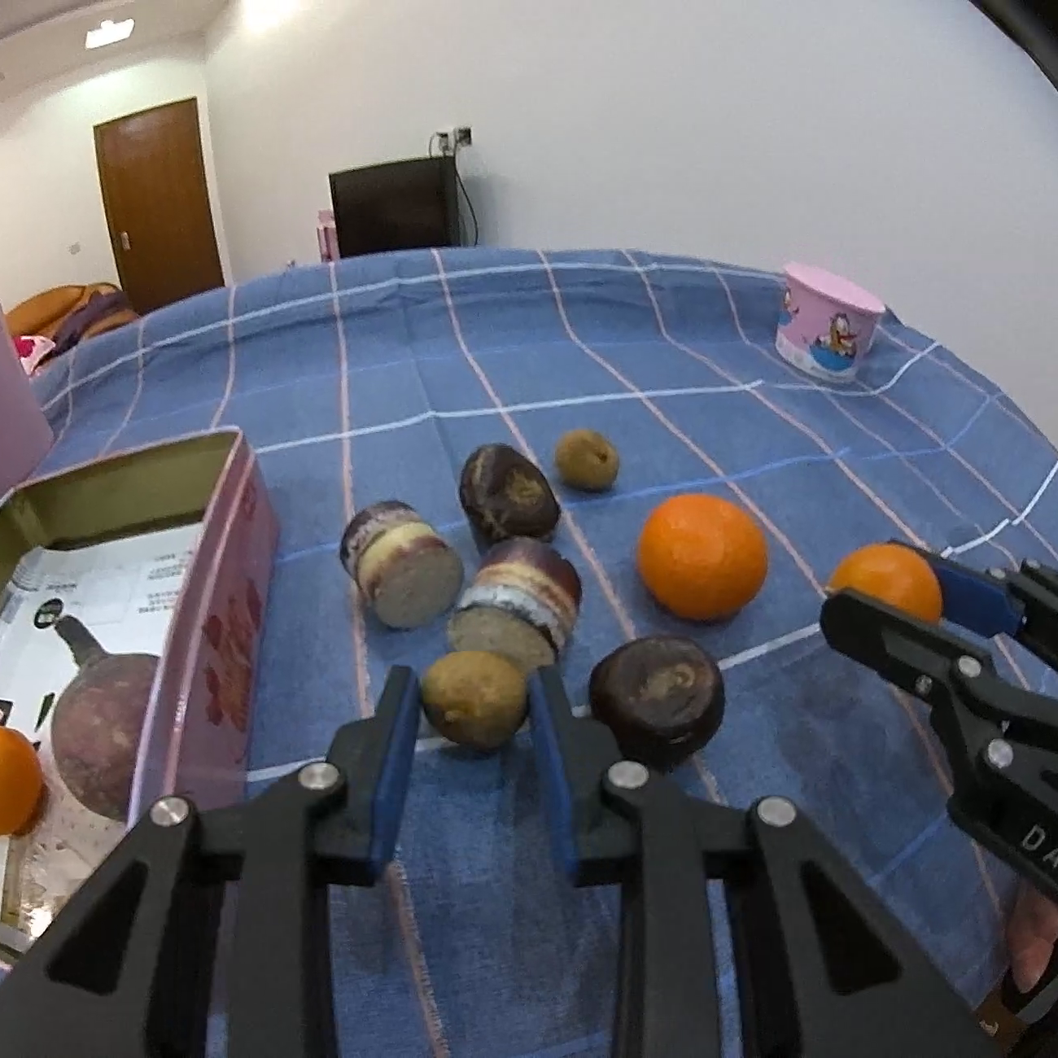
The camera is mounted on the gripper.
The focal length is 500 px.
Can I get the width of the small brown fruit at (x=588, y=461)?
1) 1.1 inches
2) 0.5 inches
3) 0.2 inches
1
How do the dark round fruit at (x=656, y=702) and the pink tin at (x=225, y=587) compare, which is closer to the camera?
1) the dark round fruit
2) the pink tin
1
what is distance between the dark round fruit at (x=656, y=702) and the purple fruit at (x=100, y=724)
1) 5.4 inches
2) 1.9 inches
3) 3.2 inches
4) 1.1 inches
1
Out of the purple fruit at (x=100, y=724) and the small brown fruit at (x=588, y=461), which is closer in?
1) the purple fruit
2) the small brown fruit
1
